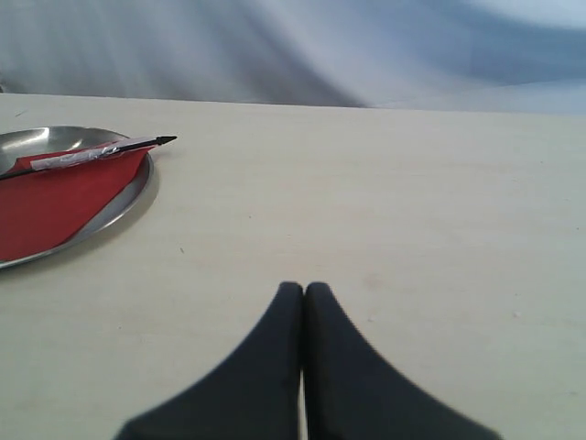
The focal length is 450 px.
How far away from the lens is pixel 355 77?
100.9cm

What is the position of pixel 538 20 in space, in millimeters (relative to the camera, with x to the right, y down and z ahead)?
(460, -337, 849)

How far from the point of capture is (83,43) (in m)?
1.100

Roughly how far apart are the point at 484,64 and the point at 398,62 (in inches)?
6.77

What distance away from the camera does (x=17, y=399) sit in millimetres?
290

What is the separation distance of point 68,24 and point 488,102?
0.978 meters

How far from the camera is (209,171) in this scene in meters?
0.535

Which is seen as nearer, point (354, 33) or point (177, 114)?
point (177, 114)

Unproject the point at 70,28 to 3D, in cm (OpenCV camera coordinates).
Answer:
(-52.5, -41.1, 108.3)

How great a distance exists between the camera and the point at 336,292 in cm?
37.2

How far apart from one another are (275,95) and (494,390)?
0.878 metres

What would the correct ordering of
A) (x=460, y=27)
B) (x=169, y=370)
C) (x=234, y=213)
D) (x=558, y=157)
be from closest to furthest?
(x=169, y=370), (x=234, y=213), (x=558, y=157), (x=460, y=27)

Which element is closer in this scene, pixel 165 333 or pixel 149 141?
pixel 165 333

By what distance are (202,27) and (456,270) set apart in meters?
0.839

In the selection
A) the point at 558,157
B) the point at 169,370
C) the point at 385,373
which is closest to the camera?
the point at 385,373

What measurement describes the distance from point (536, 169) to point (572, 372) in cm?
30.6

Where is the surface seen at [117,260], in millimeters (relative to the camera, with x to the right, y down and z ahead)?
(-154, 52, 401)

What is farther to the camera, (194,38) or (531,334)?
(194,38)

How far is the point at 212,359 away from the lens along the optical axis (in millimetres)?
316

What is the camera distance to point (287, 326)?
3.58 inches

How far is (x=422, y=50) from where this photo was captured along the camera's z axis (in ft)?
3.107

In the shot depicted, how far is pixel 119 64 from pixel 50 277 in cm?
86.1

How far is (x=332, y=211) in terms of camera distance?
1.544 ft
